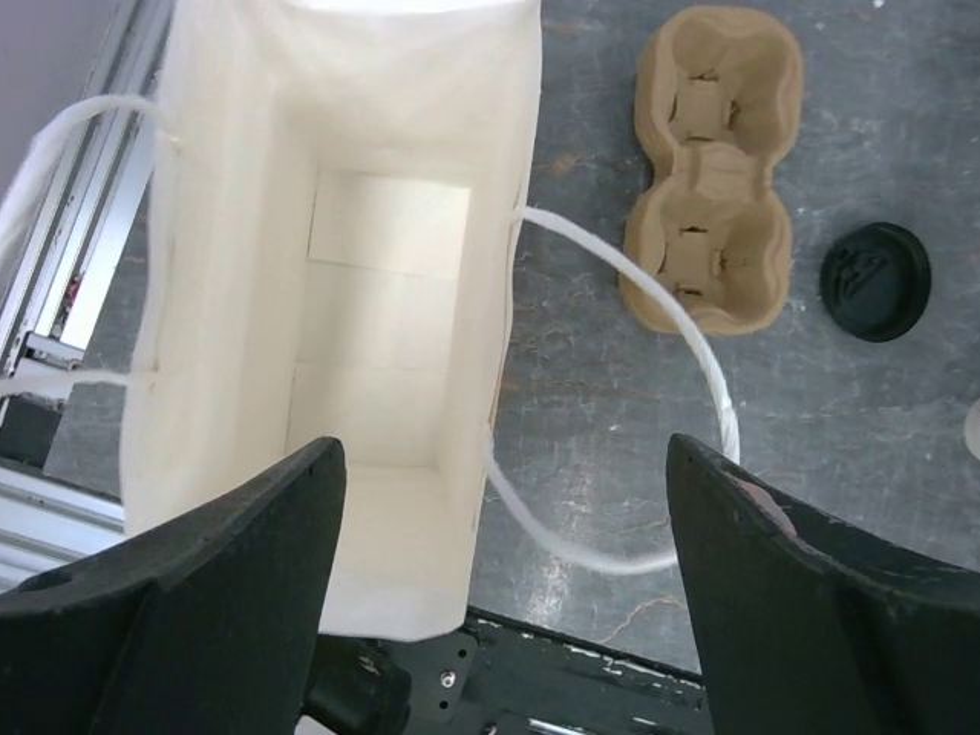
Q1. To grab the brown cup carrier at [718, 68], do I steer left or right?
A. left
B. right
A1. B

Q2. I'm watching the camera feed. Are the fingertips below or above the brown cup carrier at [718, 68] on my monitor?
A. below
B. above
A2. A

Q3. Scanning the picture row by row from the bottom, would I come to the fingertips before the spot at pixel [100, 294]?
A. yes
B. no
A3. A

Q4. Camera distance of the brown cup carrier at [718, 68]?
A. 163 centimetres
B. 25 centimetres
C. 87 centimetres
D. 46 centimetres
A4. D

